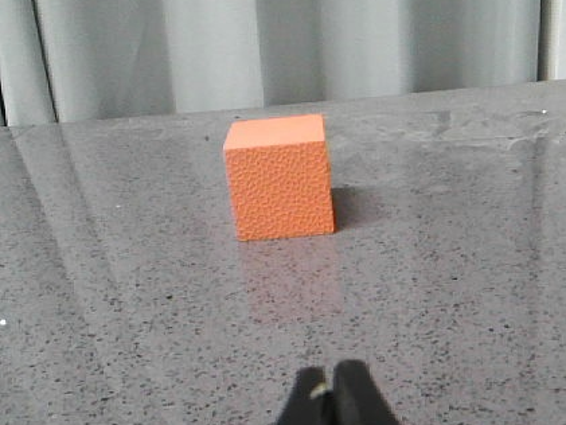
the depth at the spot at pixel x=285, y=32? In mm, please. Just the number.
697
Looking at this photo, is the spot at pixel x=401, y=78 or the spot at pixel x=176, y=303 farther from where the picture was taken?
spot at pixel x=401, y=78
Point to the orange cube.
x=280, y=178
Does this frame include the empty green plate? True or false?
false
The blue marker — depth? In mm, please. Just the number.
blue marker not found
